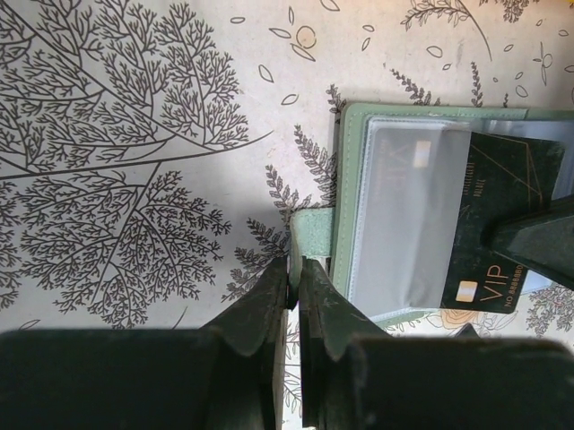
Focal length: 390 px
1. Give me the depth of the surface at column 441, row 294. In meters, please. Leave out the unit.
0.187
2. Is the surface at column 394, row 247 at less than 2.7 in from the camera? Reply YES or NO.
NO
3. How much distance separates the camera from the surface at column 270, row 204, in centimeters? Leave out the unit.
14.5
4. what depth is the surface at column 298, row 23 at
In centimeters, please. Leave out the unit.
13.0
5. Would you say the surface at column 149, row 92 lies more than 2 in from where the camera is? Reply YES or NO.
YES
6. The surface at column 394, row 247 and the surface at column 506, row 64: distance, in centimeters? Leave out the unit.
10.0
